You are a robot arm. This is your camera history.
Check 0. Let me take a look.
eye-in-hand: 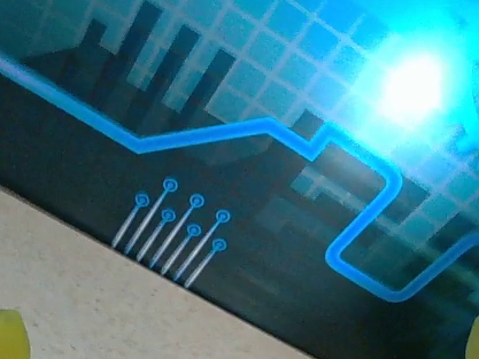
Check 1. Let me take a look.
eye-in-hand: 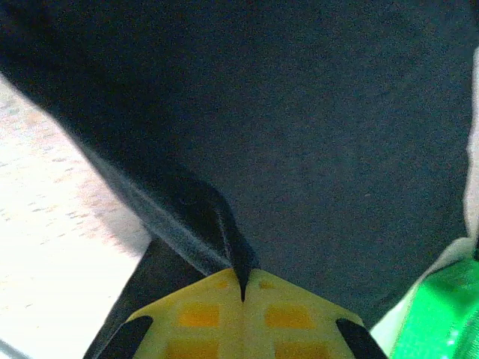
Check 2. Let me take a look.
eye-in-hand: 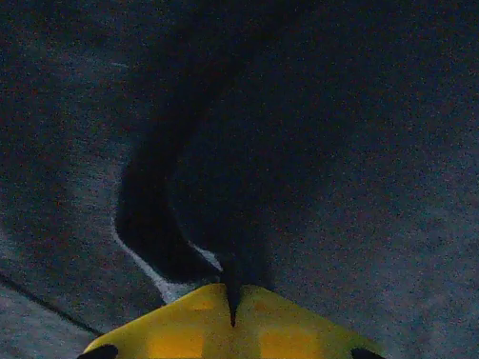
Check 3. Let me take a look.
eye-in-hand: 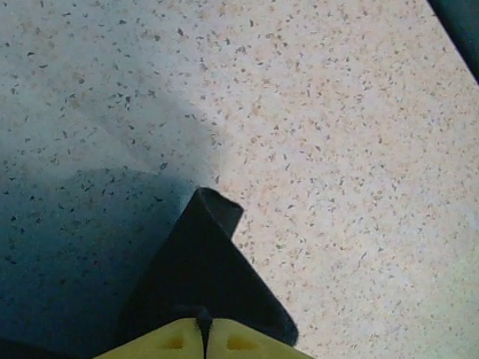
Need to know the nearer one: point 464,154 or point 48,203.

Point 48,203.

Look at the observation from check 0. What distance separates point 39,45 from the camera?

About 18.3 inches.

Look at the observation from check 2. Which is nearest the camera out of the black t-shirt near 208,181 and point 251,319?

Point 251,319.

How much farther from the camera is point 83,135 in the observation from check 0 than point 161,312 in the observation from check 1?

17.5 inches.

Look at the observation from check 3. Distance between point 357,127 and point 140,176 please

About 6.2 inches.

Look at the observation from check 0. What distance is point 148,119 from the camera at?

About 19.4 inches.

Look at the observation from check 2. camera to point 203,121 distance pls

About 3.9 inches.

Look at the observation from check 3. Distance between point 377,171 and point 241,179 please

About 4.8 inches.

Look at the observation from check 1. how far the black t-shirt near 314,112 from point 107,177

About 7.8 inches.

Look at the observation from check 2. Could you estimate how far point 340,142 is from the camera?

About 4.4 inches.

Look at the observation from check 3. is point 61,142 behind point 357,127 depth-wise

No.

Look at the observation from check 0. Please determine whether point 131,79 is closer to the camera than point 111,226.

Yes.

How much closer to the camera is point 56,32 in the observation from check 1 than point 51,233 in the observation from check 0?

14.1 inches.

